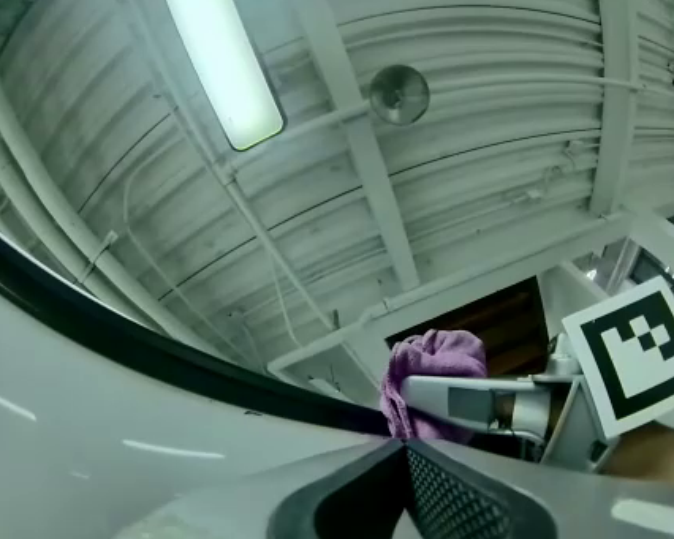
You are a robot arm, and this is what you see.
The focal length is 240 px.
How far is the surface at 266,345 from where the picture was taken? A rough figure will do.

69 inches

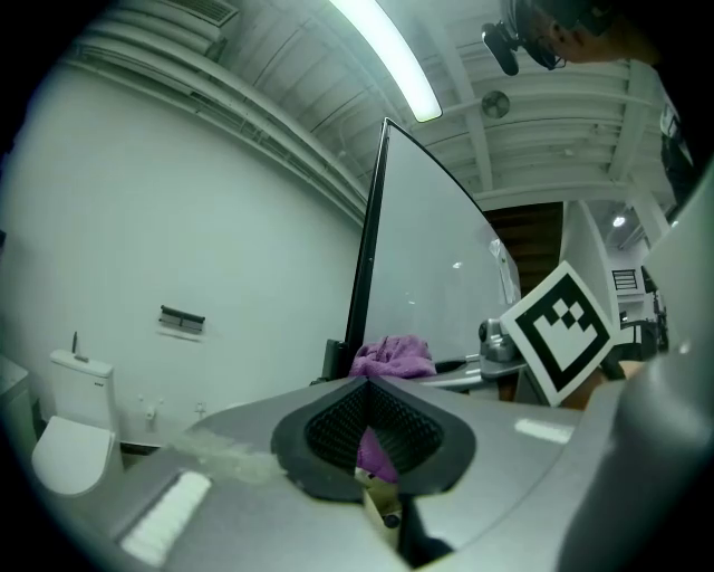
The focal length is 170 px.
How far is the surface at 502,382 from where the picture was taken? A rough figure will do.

4 inches

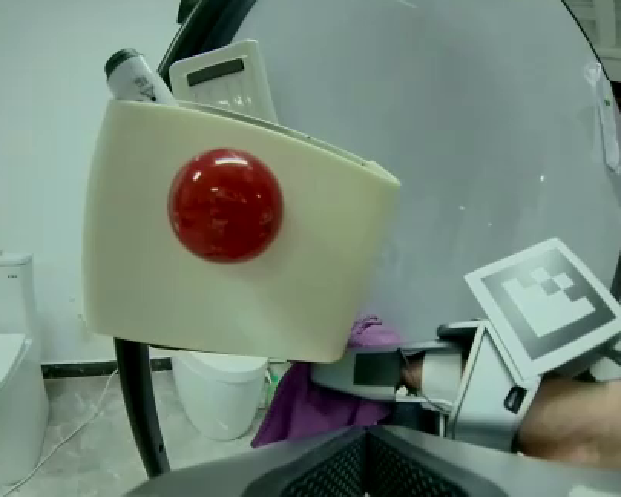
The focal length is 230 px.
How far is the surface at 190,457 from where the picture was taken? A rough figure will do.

28 inches

